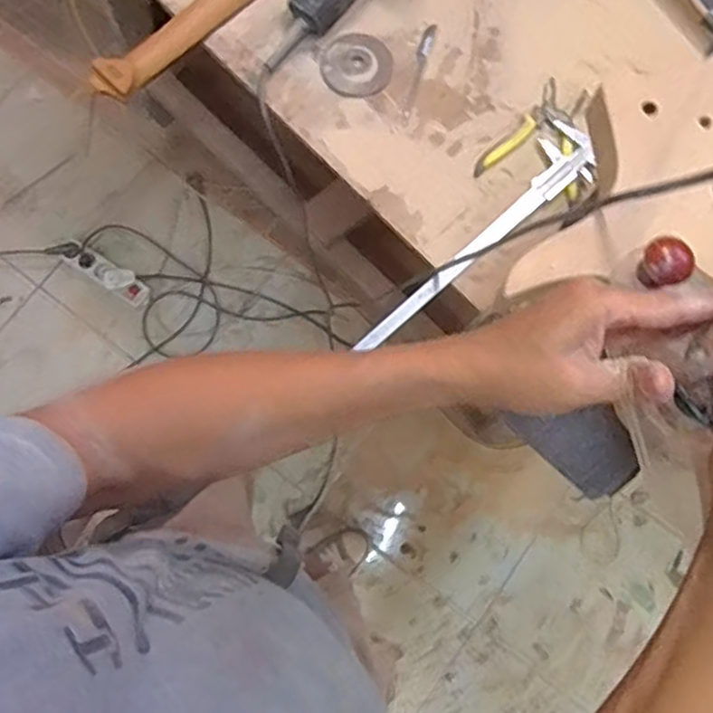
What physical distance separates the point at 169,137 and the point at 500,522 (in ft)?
3.714

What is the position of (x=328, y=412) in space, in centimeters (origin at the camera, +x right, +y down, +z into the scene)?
(-1.6, 3.3, 39.8)

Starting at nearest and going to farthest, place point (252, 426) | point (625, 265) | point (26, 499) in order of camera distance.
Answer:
point (26, 499), point (252, 426), point (625, 265)

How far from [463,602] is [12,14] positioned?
68.88 inches

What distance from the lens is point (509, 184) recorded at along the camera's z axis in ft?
2.625

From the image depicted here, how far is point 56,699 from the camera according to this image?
9.70 inches

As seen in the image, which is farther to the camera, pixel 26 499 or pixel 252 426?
pixel 252 426

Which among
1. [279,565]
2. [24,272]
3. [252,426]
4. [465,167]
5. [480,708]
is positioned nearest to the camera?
[252,426]

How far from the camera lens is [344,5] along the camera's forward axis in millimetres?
842

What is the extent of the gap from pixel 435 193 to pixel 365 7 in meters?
0.262

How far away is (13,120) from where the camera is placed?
157.3cm

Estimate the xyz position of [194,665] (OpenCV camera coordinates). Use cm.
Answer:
(-8.4, 16.0, 34.8)

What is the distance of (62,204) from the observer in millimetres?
1535

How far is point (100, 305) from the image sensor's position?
146.1 centimetres

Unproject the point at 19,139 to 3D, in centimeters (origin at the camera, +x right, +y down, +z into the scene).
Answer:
(-78.2, -50.3, 155.9)

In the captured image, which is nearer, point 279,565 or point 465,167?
point 279,565

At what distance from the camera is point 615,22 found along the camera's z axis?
83.7 centimetres

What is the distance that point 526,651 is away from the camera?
1.331 m

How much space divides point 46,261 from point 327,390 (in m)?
1.297

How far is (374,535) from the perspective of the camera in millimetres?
1377

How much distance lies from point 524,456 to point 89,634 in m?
1.191

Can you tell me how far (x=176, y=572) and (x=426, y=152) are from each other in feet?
1.882

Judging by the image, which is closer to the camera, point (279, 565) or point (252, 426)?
point (252, 426)
